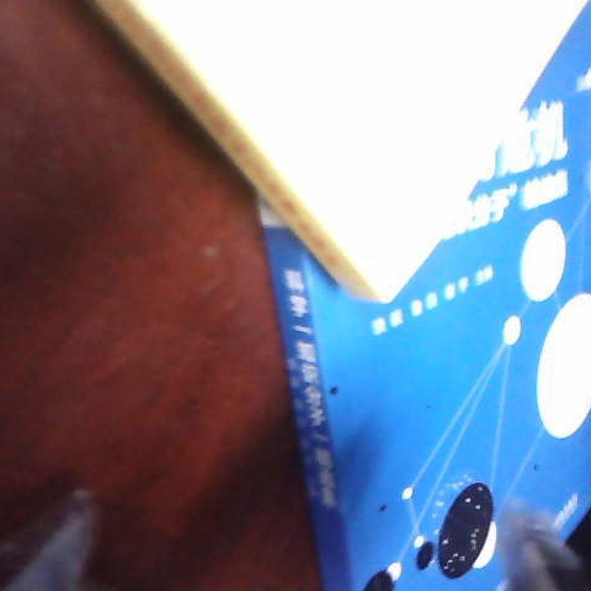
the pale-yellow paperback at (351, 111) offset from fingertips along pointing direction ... 0.04 meters
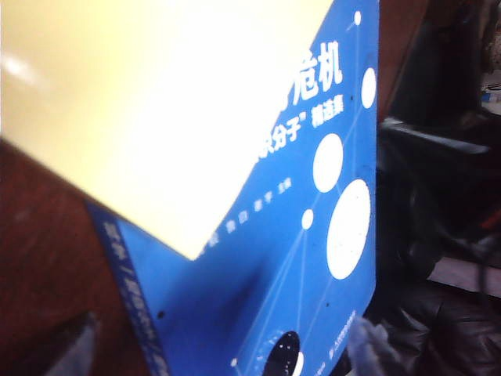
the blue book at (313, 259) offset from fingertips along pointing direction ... 0.07 meters
